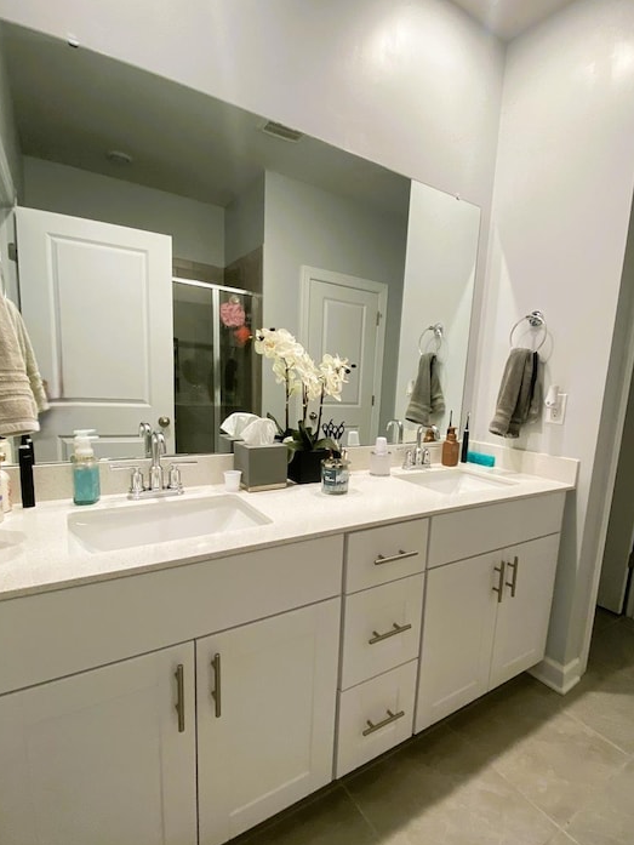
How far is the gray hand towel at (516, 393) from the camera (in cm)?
181.2
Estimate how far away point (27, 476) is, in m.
1.130
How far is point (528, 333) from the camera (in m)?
1.817
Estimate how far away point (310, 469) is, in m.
1.531
